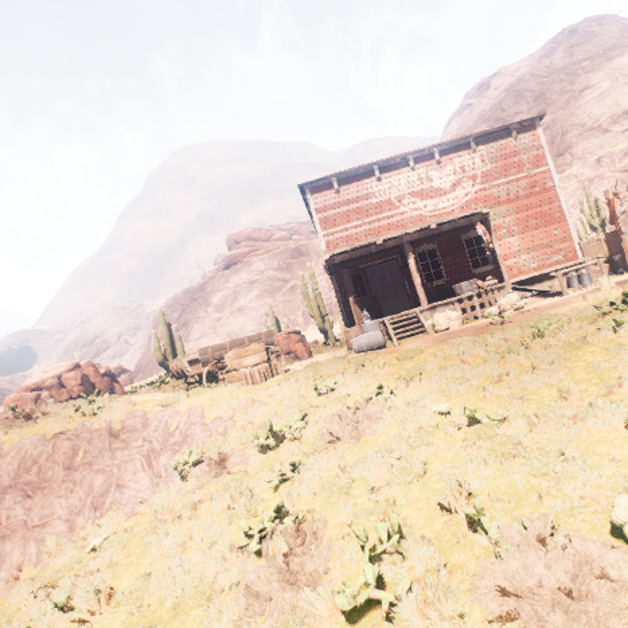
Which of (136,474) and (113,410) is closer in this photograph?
(136,474)

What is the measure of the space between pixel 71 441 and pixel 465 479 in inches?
376

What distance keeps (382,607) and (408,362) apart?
699cm

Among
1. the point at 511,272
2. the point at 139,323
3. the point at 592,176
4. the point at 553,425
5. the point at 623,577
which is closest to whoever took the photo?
the point at 623,577

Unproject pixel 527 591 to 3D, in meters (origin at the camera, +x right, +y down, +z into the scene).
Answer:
(1.88, 2.42, 3.65)

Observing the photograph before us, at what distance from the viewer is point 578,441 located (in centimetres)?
541

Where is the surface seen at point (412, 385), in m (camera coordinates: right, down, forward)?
(2.15, 1.53, 9.15)

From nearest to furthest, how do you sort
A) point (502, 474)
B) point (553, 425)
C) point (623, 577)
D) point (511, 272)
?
point (623, 577)
point (502, 474)
point (553, 425)
point (511, 272)

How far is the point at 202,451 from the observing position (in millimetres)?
10388

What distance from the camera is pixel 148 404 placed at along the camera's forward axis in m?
12.5

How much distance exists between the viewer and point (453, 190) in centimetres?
1712

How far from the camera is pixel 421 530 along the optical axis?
202 inches

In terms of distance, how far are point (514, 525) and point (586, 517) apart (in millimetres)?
827

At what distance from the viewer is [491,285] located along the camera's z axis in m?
15.2

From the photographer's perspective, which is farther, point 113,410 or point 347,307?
point 347,307

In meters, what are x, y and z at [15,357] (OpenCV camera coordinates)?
(-49.52, 7.13, 77.73)

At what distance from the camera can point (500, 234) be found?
16893mm

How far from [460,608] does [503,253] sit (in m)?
15.3

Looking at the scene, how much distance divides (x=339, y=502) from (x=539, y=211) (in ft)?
50.2

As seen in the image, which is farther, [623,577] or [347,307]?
[347,307]

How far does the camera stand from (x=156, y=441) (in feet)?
36.2

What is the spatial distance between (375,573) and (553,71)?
2439 inches

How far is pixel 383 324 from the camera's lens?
15655 mm
